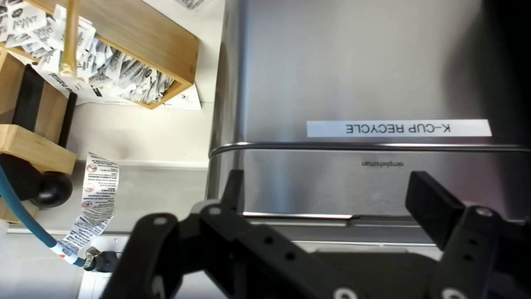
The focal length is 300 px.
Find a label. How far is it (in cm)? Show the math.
Position in the image: (398, 128)
Opposite edges: (306, 129), (490, 127)
Apparent span = √((490 − 306)² + (129 − 127)²) = 184 px
Physical span ≈ 12.0 cm
Distance = focal length × physical span ÷ apparent span = 300 × 12.0 ÷ 184 = 19.6 cm
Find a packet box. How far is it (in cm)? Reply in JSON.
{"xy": [160, 37], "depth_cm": 30.5}
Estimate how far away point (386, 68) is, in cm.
22.0
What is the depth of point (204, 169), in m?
0.456
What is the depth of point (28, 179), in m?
0.356
